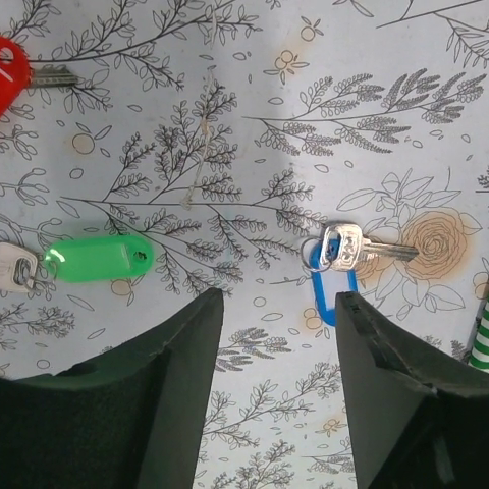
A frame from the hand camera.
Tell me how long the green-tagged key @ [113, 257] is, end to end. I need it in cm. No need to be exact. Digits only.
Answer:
5
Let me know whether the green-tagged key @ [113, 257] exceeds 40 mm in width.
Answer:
no
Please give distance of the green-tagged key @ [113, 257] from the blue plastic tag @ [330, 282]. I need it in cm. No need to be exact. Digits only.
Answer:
11
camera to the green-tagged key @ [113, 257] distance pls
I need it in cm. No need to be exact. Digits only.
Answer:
18
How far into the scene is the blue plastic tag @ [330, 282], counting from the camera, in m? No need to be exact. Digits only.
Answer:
0.21
